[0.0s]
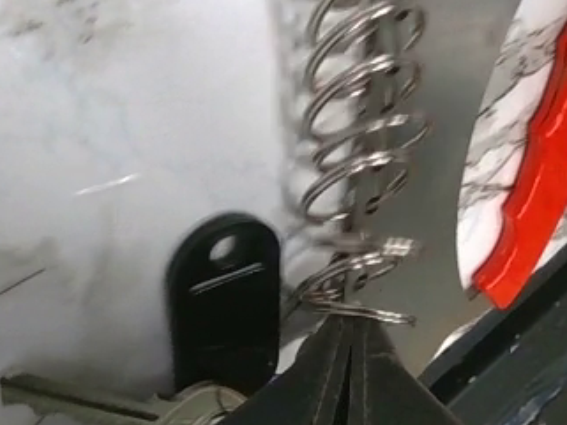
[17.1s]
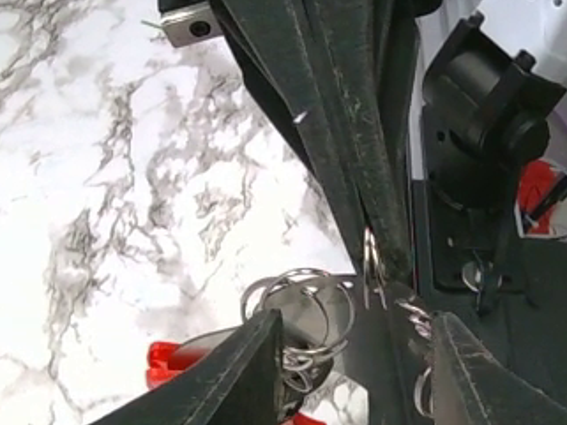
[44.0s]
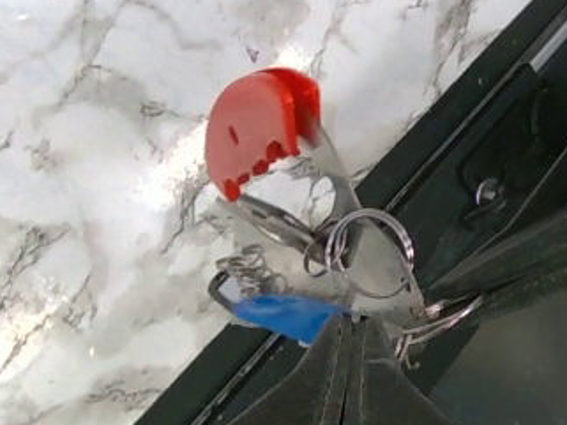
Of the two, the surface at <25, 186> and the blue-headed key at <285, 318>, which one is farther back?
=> The surface at <25, 186>.
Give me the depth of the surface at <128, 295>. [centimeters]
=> 40.1cm.
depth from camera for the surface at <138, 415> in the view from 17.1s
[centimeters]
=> 9.2cm.
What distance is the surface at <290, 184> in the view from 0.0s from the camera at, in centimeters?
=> 12.7cm.
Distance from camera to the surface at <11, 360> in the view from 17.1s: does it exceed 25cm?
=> Yes.
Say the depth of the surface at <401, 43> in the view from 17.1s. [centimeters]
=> 18.2cm.
